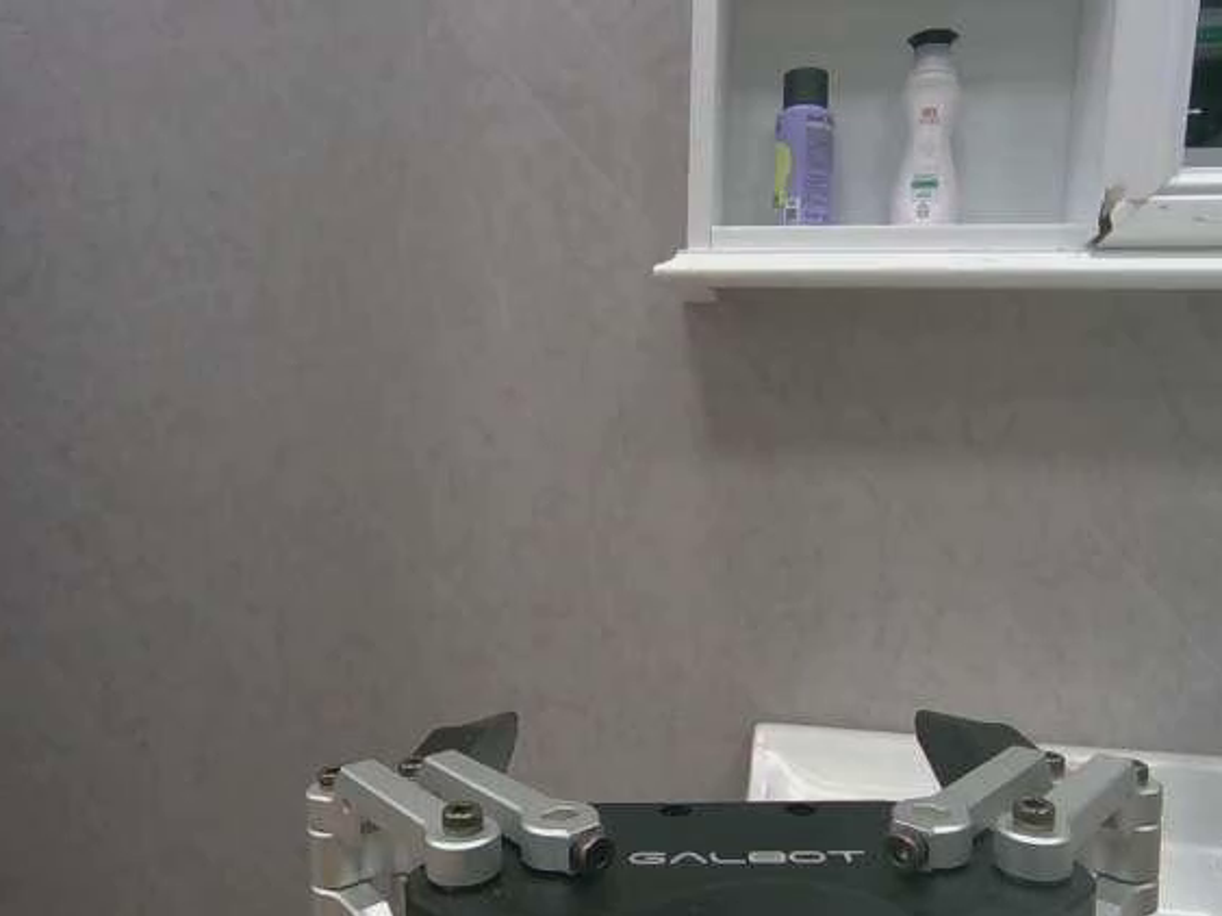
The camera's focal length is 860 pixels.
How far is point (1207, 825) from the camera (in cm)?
69.1
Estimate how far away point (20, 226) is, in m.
0.824
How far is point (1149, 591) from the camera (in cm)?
69.6
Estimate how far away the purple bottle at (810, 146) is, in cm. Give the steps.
Actual span: about 4.2 cm
Opposite edges: (775, 146), (832, 146)
Span in pixels = 832 - 775 = 57 px
Depth = focal length * actual span / span in pixels = 860 * 4.2 / 57 = 63.4 cm
